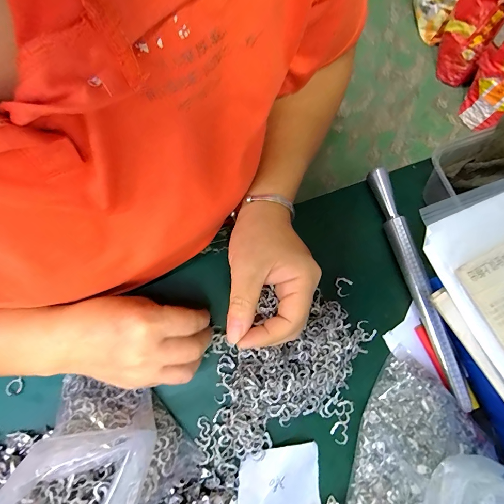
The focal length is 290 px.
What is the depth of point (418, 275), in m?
0.280
